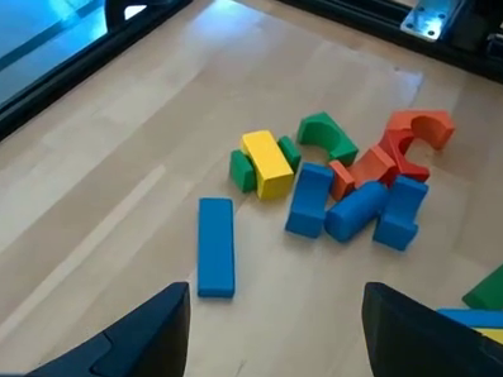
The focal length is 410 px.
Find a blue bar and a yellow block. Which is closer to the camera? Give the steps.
Blue bar: pixel (216, 247), depth: about 33.8 cm
Yellow block: pixel (264, 165), depth: about 37.4 cm
Compare the depths: 33.8 < 37.4
Closer: blue bar
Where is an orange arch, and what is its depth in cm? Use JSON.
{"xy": [417, 133], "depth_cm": 44.9}
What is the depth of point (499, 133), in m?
0.471
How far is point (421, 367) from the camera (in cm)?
7.6
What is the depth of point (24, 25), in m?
2.128
